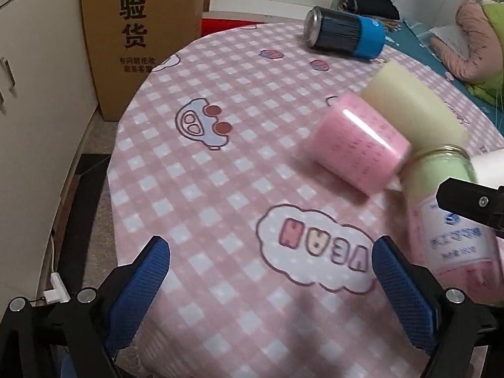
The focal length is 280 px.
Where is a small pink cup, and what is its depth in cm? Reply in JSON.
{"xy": [353, 140], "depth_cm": 18.7}
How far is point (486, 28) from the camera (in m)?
1.026
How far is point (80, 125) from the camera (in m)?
0.922
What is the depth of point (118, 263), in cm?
14.6
